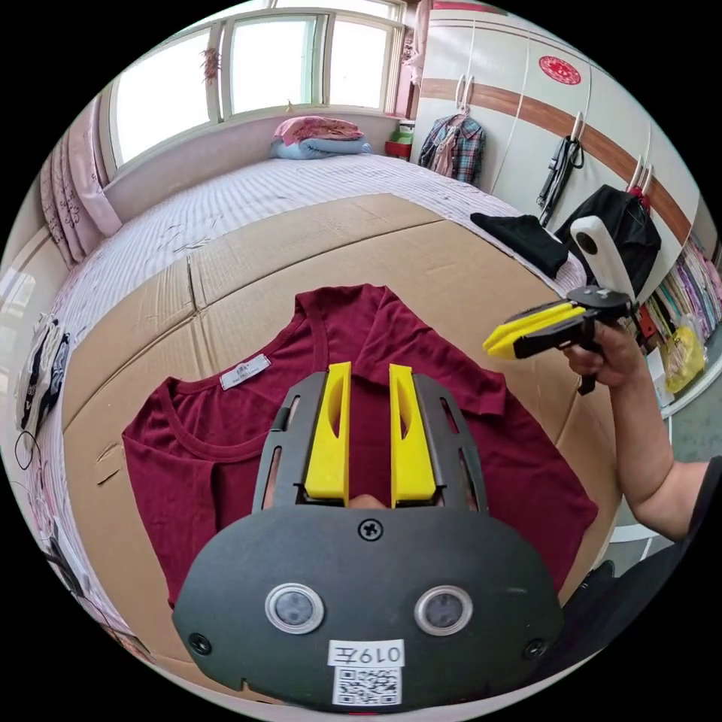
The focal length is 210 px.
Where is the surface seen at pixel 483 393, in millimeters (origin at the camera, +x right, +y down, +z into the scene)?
(176, 41, 284)

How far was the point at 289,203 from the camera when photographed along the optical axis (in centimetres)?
70.7

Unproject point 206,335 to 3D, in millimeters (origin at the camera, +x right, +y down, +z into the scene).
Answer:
(-304, -59, 338)

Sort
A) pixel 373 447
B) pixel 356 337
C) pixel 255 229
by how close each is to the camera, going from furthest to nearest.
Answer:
pixel 255 229
pixel 356 337
pixel 373 447

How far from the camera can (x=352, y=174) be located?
3.280 feet

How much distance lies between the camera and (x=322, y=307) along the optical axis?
359mm

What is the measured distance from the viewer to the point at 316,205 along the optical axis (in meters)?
0.629

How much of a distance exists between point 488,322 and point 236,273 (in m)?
0.581

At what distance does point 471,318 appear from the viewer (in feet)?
1.278

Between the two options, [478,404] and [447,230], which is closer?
[478,404]

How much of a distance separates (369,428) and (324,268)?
0.360 meters

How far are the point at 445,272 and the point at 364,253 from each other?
0.669 ft

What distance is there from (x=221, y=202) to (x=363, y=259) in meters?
1.045

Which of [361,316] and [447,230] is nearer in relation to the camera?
[361,316]

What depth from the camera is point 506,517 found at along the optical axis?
0.209 m

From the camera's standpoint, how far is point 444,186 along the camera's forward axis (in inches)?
39.59

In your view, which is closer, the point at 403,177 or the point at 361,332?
the point at 361,332

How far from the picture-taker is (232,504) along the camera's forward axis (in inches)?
8.06

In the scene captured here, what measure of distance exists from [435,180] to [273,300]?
145.0 cm

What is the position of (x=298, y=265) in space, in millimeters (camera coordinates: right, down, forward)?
(-151, -230, 443)

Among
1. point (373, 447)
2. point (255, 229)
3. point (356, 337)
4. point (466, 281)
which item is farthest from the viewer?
point (255, 229)

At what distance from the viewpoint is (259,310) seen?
0.370 meters

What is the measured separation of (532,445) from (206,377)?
21.09 inches
